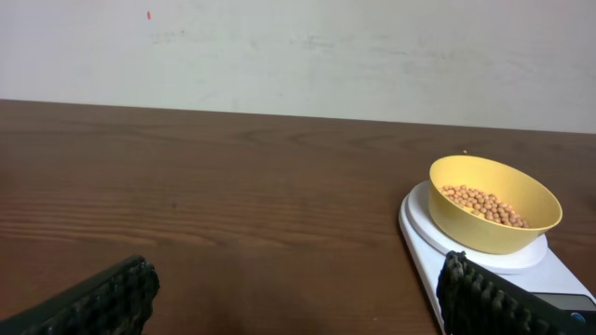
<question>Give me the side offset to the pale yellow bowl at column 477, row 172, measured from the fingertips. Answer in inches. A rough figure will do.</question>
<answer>8 in right, roughly.</answer>
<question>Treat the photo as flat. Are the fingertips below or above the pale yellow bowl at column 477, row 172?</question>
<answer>In the photo, the fingertips are below the pale yellow bowl at column 477, row 172.</answer>
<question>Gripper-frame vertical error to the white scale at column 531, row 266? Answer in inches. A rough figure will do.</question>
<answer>The gripper should go 5 in down.</answer>
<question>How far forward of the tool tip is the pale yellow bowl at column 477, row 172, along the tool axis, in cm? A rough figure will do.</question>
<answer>24 cm in the pointing direction.</answer>
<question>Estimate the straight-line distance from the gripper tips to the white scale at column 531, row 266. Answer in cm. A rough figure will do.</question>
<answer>It measures 29 cm.</answer>
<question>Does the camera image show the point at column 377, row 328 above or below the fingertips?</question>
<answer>The point at column 377, row 328 appears below the fingertips in the camera image.</answer>
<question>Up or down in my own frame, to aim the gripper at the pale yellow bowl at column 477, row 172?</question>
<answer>The gripper should go down.</answer>
